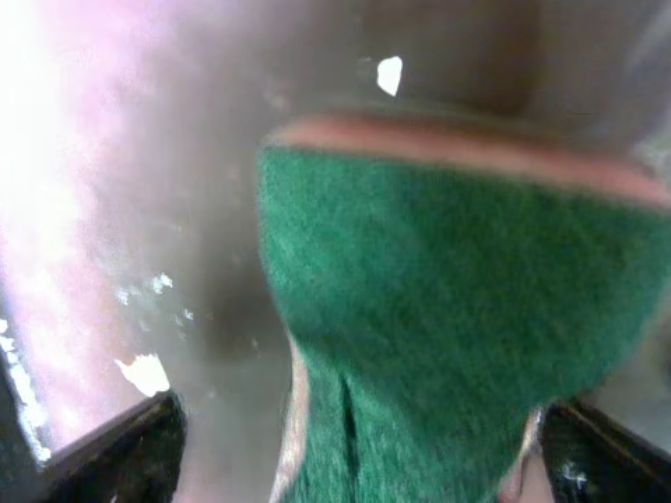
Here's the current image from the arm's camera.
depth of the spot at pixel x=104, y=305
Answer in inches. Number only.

4.3

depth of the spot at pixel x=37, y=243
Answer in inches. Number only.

4.2

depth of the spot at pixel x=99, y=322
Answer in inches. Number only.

4.4

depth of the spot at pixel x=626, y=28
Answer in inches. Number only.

2.6

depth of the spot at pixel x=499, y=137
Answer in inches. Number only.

2.9

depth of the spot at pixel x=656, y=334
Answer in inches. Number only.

3.3

